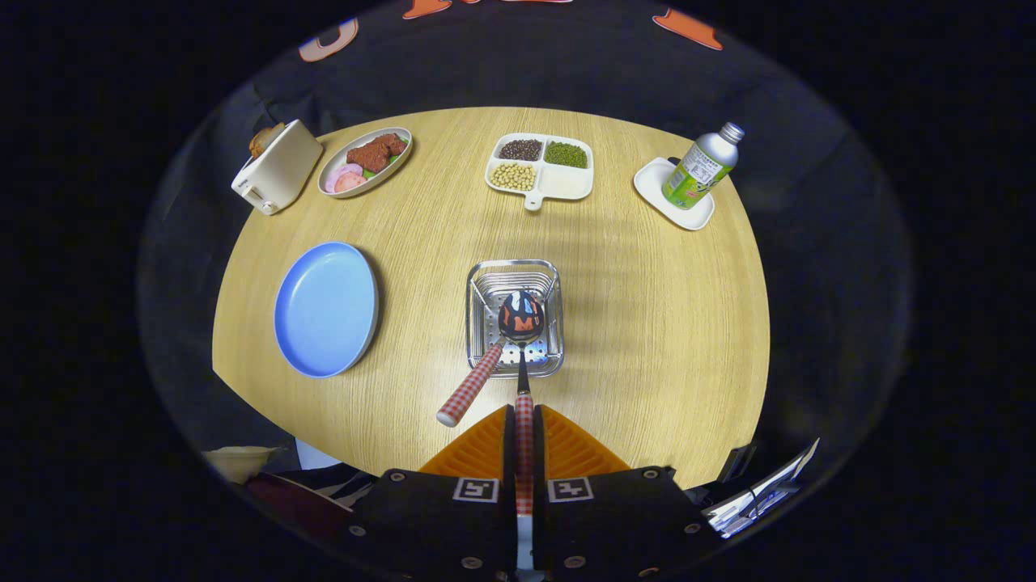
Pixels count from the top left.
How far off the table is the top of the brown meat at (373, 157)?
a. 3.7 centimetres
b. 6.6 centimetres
a
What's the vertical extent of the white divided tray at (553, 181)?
2.0 centimetres
